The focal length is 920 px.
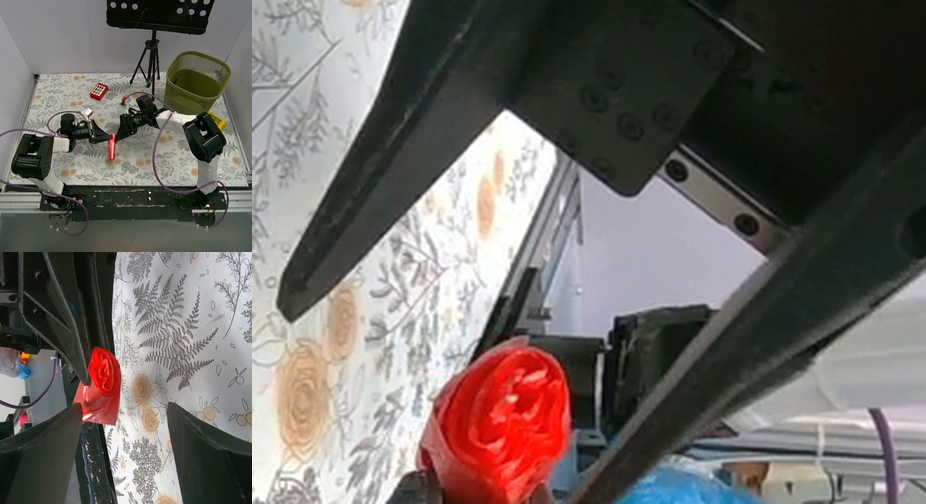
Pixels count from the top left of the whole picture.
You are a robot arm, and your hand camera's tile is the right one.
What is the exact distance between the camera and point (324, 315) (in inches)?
12.89

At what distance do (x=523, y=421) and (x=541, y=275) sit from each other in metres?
0.578

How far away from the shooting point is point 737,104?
0.673 feet

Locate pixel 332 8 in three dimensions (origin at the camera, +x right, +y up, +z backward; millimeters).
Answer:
(-93, 87, -338)

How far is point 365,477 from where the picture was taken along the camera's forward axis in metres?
0.366

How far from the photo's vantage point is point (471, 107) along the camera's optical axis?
189 mm

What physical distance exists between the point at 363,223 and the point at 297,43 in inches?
6.34

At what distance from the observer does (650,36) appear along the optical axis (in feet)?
0.635

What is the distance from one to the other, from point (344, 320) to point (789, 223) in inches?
7.69

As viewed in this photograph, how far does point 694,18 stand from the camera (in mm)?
187

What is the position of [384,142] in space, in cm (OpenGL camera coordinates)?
(-3.6, 1.9, -16.3)

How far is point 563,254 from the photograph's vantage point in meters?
0.829

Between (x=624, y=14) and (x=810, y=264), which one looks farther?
(x=624, y=14)

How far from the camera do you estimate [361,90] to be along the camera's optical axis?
1.193 feet

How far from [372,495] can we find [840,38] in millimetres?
281

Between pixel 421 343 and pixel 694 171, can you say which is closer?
pixel 694 171

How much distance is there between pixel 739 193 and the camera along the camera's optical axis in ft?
0.693

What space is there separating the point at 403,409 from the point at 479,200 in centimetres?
16.3

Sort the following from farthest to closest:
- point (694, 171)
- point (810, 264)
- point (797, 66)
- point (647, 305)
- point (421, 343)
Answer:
point (647, 305), point (421, 343), point (694, 171), point (797, 66), point (810, 264)

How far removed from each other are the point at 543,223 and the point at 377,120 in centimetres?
57.9

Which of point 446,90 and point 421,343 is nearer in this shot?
point 446,90

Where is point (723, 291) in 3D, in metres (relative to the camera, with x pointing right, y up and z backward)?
(0.127, -0.040, -0.911)

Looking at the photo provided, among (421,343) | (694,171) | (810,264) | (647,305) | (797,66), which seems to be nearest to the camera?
(810,264)
